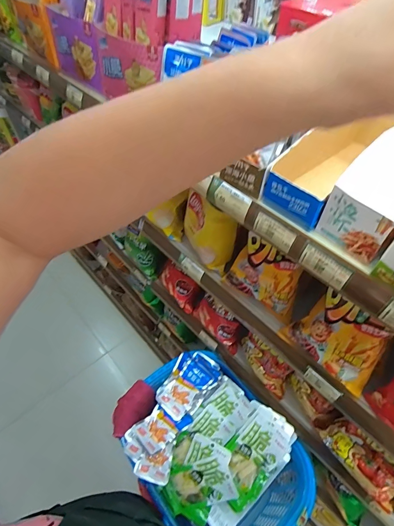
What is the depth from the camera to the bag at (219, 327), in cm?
76.5
